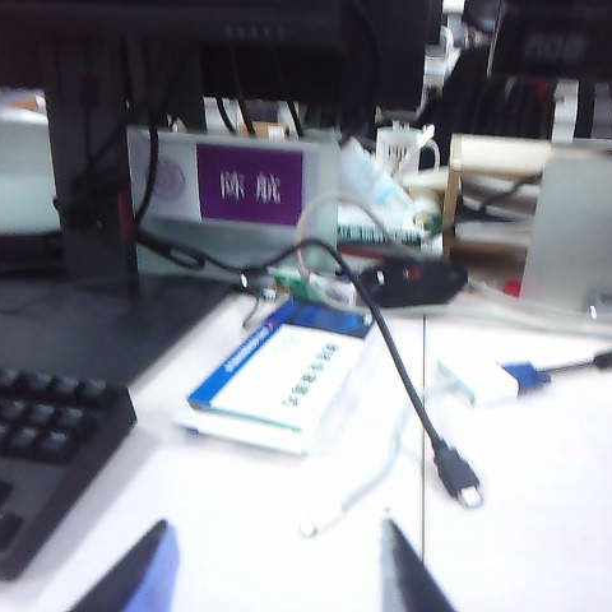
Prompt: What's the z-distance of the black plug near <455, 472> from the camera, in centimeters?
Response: It's roughly 36.8 centimeters from the lens.

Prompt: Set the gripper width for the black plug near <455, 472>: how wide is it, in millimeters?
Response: 21 millimeters, roughly.

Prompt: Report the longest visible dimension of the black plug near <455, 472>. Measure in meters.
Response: Estimated 0.046 meters.

